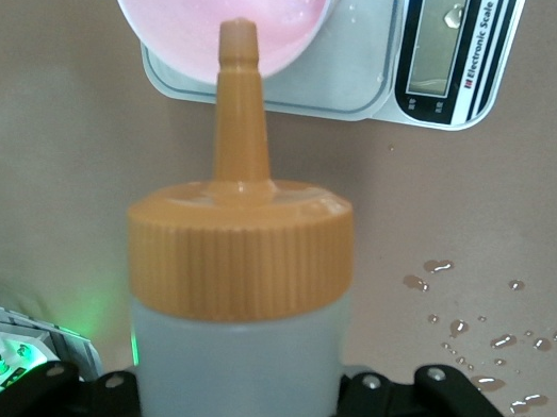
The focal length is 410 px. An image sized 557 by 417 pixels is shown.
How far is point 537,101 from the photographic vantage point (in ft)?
0.721

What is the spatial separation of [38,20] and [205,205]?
0.989 feet

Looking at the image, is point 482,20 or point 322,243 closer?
point 482,20

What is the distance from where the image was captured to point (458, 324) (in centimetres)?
31.4

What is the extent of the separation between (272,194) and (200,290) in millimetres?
166

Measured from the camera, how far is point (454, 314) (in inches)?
12.21

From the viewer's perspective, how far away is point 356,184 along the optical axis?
28.2cm

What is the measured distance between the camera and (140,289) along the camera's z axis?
3.02 inches

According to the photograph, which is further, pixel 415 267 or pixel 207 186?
pixel 207 186

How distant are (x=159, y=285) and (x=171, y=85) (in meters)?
0.200

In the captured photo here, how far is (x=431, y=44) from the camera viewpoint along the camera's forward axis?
0.203 m

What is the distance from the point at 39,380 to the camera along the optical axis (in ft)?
0.383

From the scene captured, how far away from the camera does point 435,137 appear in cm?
24.8

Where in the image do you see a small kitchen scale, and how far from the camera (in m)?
(445, 31), 0.198 m

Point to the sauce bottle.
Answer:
(241, 363)

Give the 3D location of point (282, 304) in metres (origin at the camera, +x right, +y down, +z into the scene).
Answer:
(0.001, 0.018, 0.076)

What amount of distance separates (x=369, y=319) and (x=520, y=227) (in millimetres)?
140

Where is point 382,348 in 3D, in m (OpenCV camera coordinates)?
(0.089, 0.119, 0.353)

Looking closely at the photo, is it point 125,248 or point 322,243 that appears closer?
point 322,243
